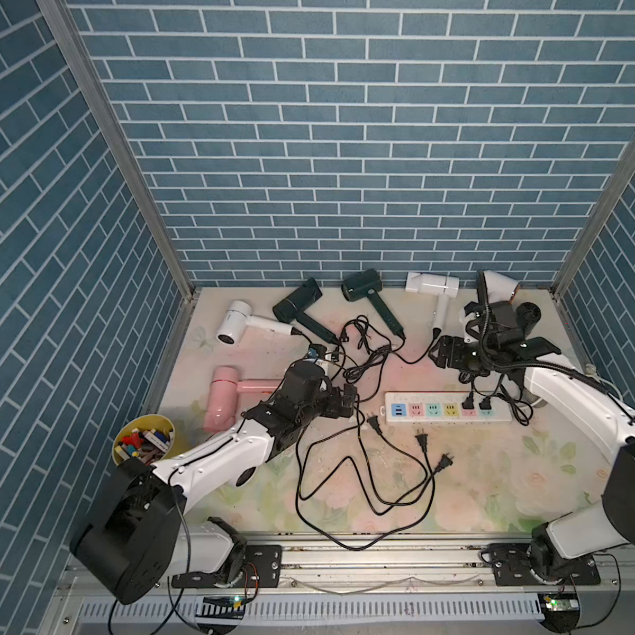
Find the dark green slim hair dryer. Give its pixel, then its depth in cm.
(291, 309), 111.8 cm
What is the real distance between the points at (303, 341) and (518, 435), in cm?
60.8
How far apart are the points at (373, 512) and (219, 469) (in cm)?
41.8
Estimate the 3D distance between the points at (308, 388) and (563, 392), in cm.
39.4
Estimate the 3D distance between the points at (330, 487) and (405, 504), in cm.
16.5
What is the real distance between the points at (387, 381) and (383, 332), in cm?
15.3
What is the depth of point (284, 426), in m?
0.626
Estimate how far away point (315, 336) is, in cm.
110.7
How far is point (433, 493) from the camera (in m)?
0.843
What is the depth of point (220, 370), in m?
0.979
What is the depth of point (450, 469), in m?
0.877
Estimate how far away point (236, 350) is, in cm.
108.9
